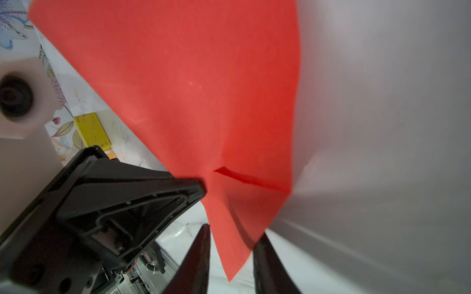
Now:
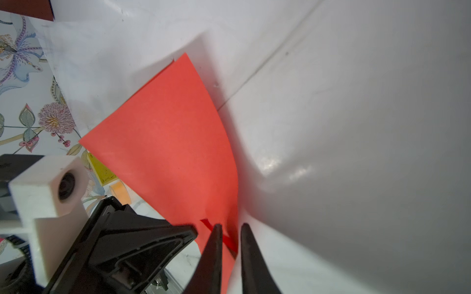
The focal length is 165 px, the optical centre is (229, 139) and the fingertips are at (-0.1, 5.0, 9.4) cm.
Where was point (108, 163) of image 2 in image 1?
[79, 60]
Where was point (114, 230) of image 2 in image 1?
[96, 179]
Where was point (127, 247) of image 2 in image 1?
[112, 199]
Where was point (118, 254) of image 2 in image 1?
[99, 207]
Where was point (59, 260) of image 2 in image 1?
[16, 212]
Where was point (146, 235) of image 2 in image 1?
[139, 187]
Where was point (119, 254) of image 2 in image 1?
[101, 207]
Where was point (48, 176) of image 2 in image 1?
out of view
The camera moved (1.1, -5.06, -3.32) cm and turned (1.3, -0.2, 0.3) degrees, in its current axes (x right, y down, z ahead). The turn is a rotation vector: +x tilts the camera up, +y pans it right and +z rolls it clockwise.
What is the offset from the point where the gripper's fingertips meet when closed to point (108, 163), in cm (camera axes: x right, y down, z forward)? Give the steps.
Same point in image 1: (79, 60)
Lens distortion: small
Corrected for the turn = (79, 60) rotated by (-1.3, 0.2, -0.3) degrees = (81, 66)
Disparity in y = 66 − 163 = -97 px
Pixels from centre = 66 − 139 = -73 px
Depth = (focal length × move down − pixels from centre × move ahead) ÷ disparity = (165 × (-5.06) − (-73) × (-3.32)) ÷ (-97) = (-834.9 − 242.36) ÷ (-97) = -1077.26 ÷ (-97) = 11.1 cm
Right of the camera = (x − centre x) × depth ÷ focal length = (108 − 229) × 11.1 ÷ 165 = -8.1 cm
Down from the camera = (y − centre y) × depth ÷ focal length = (163 − 139) × 11.1 ÷ 165 = 1.6 cm
Offset = (right, down, depth) − fingertips = (-8.1, 1.6, 11.1) − (-0.1, 5.0, 9.4) = (-8.0, -3.4, 1.7) cm
Would the fingertips close on that exact spot? no
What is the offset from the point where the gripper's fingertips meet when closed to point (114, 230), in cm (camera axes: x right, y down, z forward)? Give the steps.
Same point in image 1: (96, 179)
Lens distortion: small
Corrected for the turn = (96, 179) rotated by (-1.3, 0.2, -0.3) degrees = (96, 184)
Disparity in y = 184 − 230 = -46 px
Pixels from centre = 184 − 139 = 45 px
Depth = (focal length × move down − pixels from centre × move ahead) ÷ disparity = (165 × (-5.06) − 45 × (-3.32)) ÷ (-46) = (-834.9 − (-149.4)) ÷ (-46) = -685.5 ÷ (-46) = 14.9 cm
Right of the camera ≈ -10.4 cm
Down from the camera ≈ 7.8 cm
Offset = (right, down, depth) − fingertips = (-10.4, 7.8, 14.9) − (-0.1, 5.0, 9.4) = (-10.3, 2.8, 5.5) cm
Would the fingertips close on that exact spot? no
